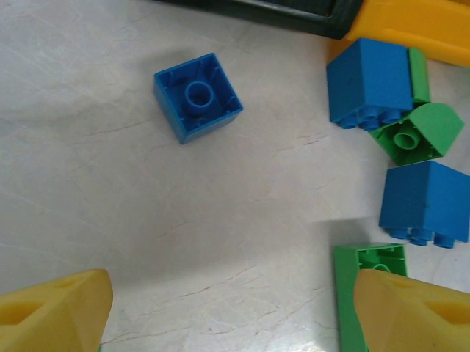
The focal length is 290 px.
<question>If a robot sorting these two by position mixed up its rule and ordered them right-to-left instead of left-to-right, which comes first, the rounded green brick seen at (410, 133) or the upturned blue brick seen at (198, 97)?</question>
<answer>the rounded green brick</answer>
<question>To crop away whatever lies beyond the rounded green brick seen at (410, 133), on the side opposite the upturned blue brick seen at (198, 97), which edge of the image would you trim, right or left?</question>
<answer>right</answer>
